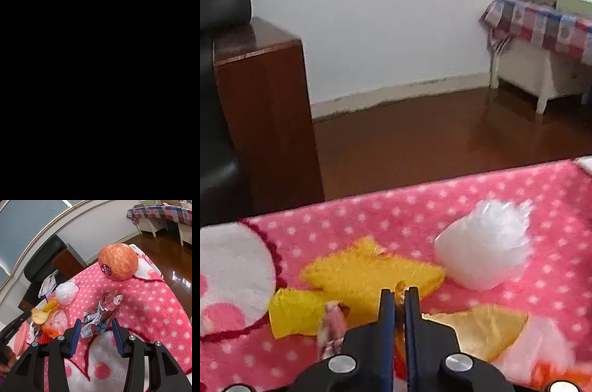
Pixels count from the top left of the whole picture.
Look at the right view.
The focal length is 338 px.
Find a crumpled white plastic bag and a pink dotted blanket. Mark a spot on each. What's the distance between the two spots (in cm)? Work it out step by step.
Crumpled white plastic bag: pixel (482, 245), depth ≈ 20.1 cm
Pink dotted blanket: pixel (540, 199), depth ≈ 28.9 cm
Gap in the image plane ≈ 8.4 cm
Depth gap = 28.9 - 20.1 = 8.8 cm
Straight-line distance = √(gap in the image plane² + depth gap²) = √(8.4² + 8.8²) = 12.2 cm
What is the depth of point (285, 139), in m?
0.680
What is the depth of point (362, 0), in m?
1.216
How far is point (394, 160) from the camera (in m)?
1.253
